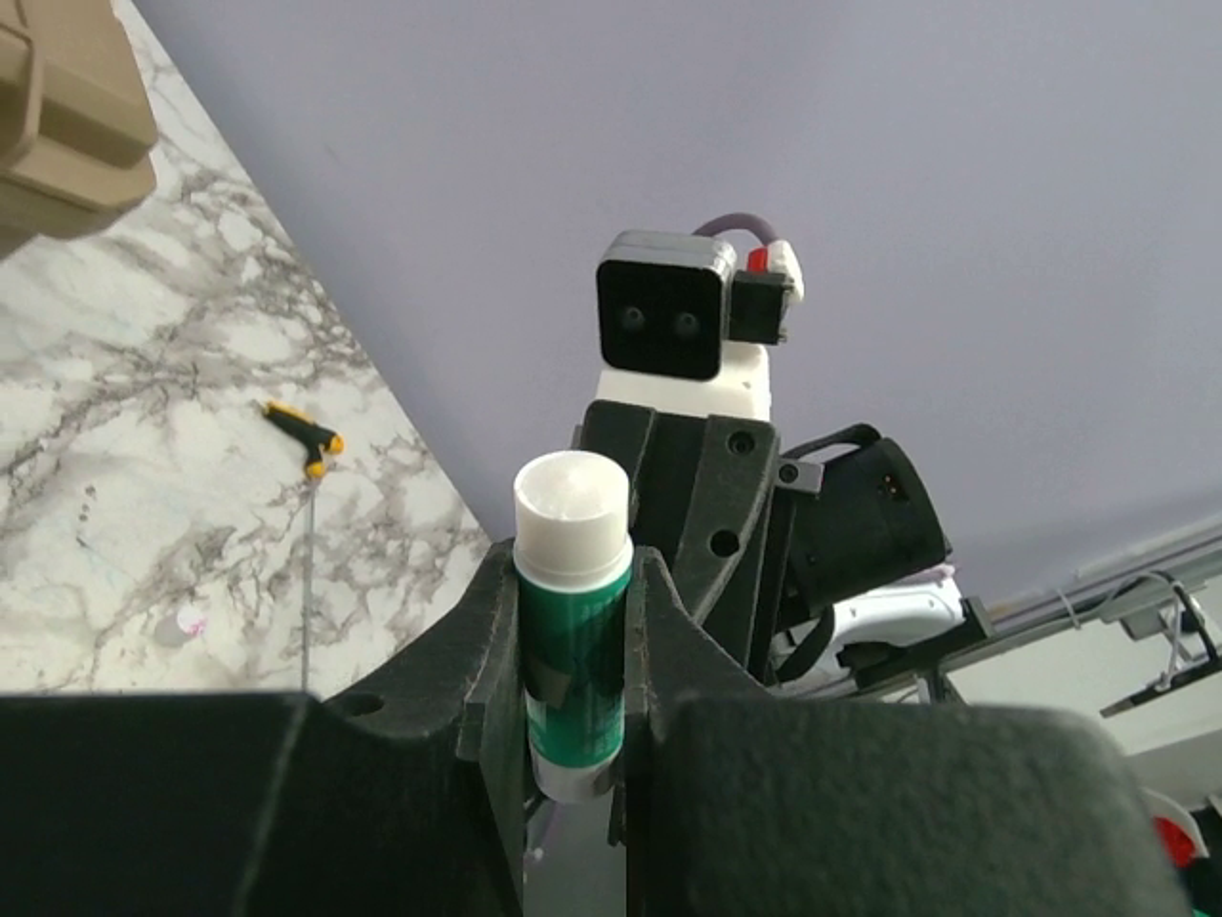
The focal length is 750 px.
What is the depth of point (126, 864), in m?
0.029
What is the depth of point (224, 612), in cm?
50.2
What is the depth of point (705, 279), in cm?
22.7
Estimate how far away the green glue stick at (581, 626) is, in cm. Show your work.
Actual span ≈ 1.4 cm
Edge pixels: (520, 626), (623, 626)
Span in pixels = 623 - 520 = 103 px
Distance from the camera = focal length × actual span / span in pixels = 750 × 1.4 / 103 = 10.2 cm
